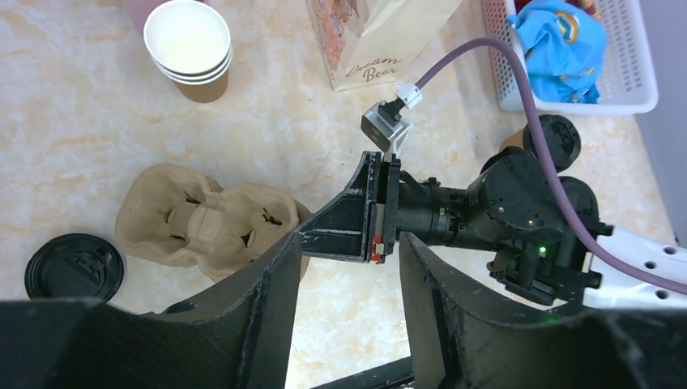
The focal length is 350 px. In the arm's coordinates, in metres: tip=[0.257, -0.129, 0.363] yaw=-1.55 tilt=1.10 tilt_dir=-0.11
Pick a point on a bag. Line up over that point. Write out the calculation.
Bag: pixel (375, 32)
Going straight down, the gripper lands at: (285, 261)
Error right in the image ≈ 0.082 m
Error up in the image ≈ 0.261 m
Image right, in the arm's axes = (cos(yaw), sin(yaw)) = (cos(-1.55), sin(-1.55)) = (0.021, -1.000)
Image up, in the arm's axes = (-sin(yaw), cos(yaw)) = (1.000, 0.021)
Move = error right × image right + error up × image up = 0.082 × (0.021, -1.000) + 0.261 × (1.000, 0.021) = (0.263, -0.077) m
Goal = tip + move = (0.257, -0.129) + (0.263, -0.077) = (0.520, -0.206) m
Distance to move = √(0.263² + (-0.077)²) = 0.274 m
Lined up already (within 0.02 m)? 0.274 ≥ 0.02, so no
